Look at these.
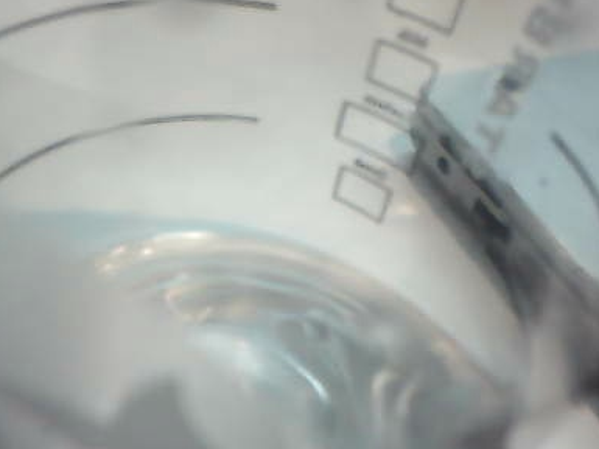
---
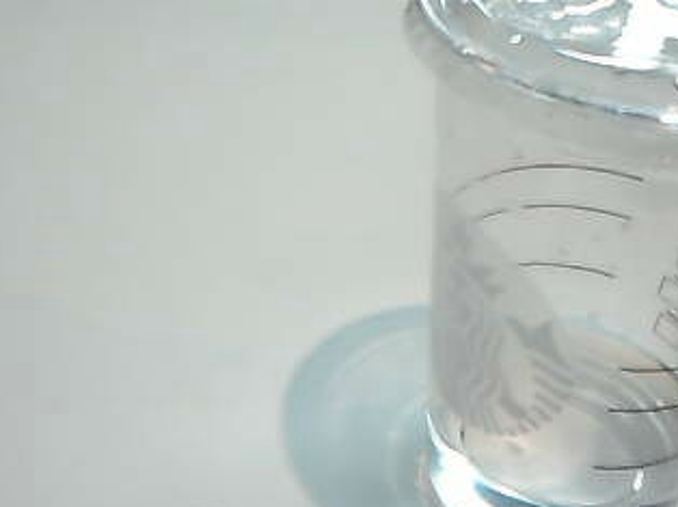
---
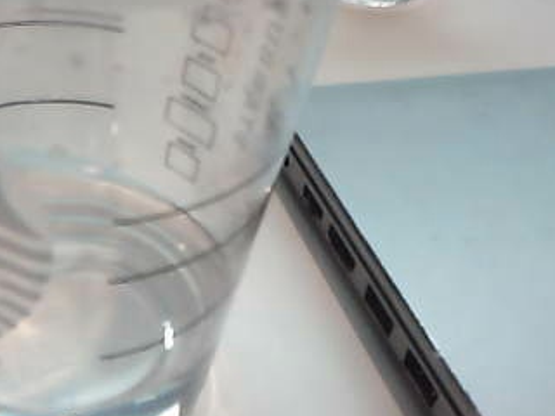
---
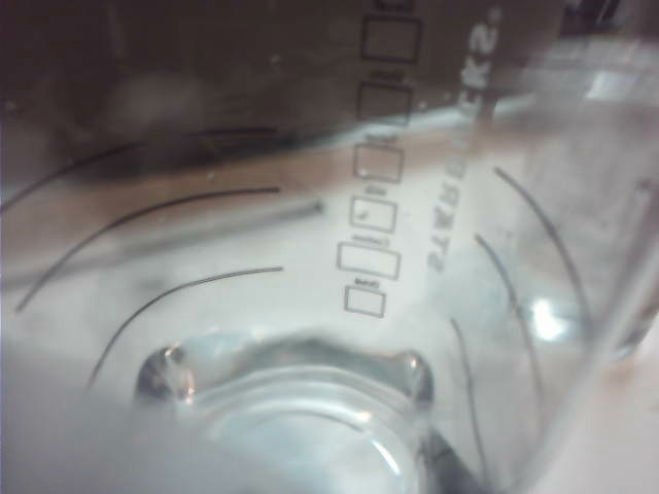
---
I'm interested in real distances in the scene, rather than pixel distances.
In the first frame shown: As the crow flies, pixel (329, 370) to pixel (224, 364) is two centimetres.
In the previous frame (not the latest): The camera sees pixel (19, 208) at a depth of ten centimetres.
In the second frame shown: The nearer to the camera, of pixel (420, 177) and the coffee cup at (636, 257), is the coffee cup at (636, 257).
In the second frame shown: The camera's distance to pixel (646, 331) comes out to twenty centimetres.
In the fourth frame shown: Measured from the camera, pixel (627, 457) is eighteen centimetres away.
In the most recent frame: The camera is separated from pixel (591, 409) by twenty centimetres.
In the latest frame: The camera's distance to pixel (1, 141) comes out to nineteen centimetres.
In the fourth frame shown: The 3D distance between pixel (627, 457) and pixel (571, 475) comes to three centimetres.
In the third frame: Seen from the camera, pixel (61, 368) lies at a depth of thirteen centimetres.
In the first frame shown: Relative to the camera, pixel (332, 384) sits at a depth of fifteen centimetres.
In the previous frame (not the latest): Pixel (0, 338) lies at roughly twelve centimetres from the camera.
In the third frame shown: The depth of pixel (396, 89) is twenty-eight centimetres.
